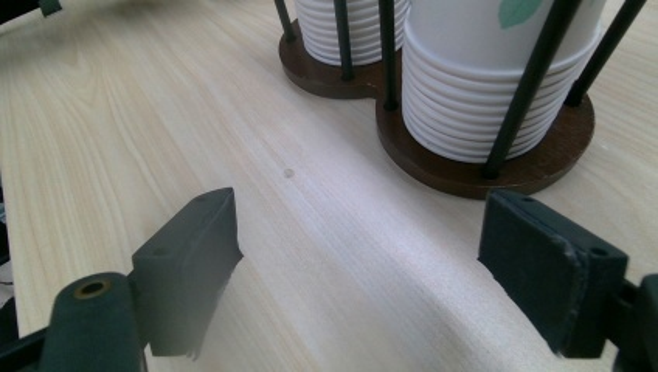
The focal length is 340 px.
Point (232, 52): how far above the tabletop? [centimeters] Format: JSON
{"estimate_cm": 0.0}

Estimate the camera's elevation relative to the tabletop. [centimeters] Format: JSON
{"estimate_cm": 14.9}

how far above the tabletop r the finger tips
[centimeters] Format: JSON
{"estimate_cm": 5.2}

